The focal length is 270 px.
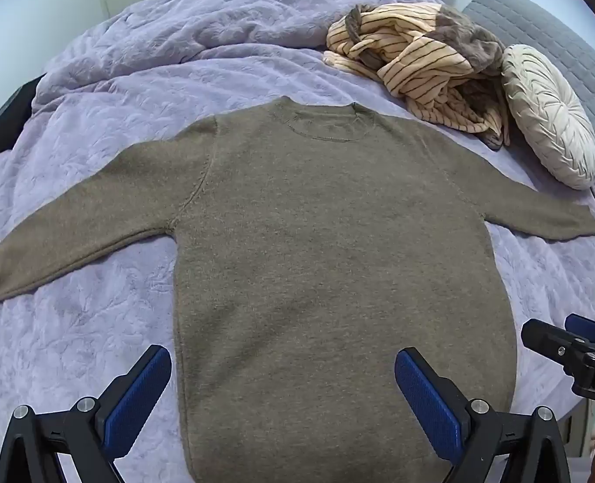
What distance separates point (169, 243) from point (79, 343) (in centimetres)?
16.1

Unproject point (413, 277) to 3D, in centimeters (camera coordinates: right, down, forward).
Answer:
(13.2, 3.8, 28.5)

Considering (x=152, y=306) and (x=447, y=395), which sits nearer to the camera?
(x=447, y=395)

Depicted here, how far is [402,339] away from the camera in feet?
0.808

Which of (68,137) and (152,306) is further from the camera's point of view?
(68,137)

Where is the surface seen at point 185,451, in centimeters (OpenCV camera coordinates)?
(-10.1, 18.9, 17.3)

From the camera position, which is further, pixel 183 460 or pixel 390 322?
pixel 390 322

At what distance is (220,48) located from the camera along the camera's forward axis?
48.9 centimetres

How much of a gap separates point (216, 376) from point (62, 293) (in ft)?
0.729

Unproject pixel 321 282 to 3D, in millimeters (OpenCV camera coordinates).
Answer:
(25, 42, 270)

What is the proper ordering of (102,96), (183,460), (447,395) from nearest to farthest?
(447,395), (183,460), (102,96)

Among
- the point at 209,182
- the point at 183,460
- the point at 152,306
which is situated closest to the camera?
the point at 183,460

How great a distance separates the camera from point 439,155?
402 mm

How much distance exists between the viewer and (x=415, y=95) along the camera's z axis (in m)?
0.422

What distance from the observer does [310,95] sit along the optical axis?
428mm

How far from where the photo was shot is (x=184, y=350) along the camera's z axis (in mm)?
225

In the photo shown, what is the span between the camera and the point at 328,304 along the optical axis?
0.852ft

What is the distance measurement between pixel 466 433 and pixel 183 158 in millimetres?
380

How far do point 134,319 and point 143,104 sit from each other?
1.236 ft

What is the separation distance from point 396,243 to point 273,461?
10.46 inches

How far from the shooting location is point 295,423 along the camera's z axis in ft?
0.645

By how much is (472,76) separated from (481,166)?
27.2 centimetres

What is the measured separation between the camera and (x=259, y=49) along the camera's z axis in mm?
489
